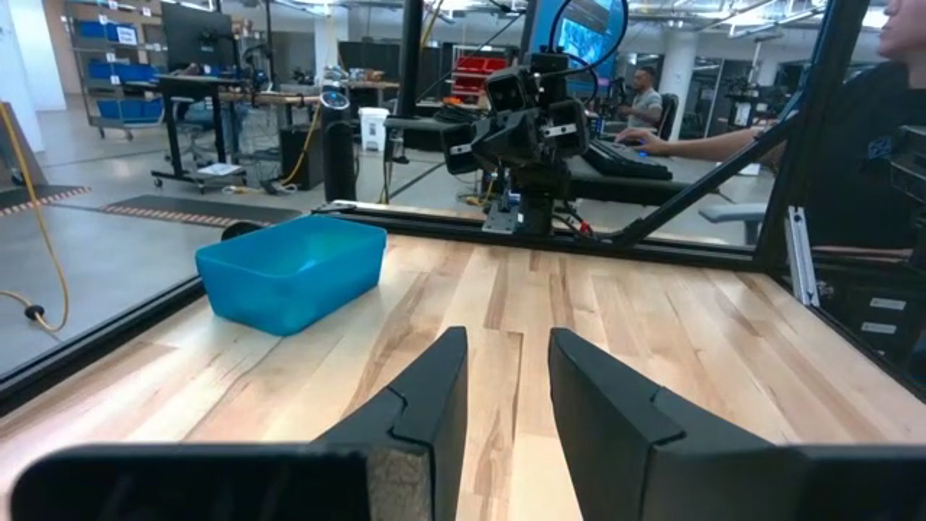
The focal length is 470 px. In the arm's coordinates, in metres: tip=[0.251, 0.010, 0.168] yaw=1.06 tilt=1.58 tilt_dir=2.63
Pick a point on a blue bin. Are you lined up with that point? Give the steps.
Blue bin: pixel (278, 298)
Where the gripper would land if it went straight down: below the picture
Error right in the picture ≈ -0.180 m
Error up in the picture ≈ 0.308 m
Picture right, in the arm's axes = (cos(yaw), sin(yaw)) = (cos(1.06), sin(1.06)) = (0.489, 0.872)
Picture up, in the arm's axes = (-sin(yaw), cos(yaw)) = (-0.872, 0.489)
Move = error right · picture right + error up · picture up = -0.180 · (0.489, 0.872) + 0.308 · (-0.872, 0.489) = (-0.357, -0.006) m
New position = tip + move = (0.251, 0.010) + (-0.357, -0.006) = (-0.106, 0.004) m
Distance to move = √((-0.357)² + (-0.006)²) = 0.357 m
Lined up (within 0.02 m)? 0.357 ≥ 0.02, so no
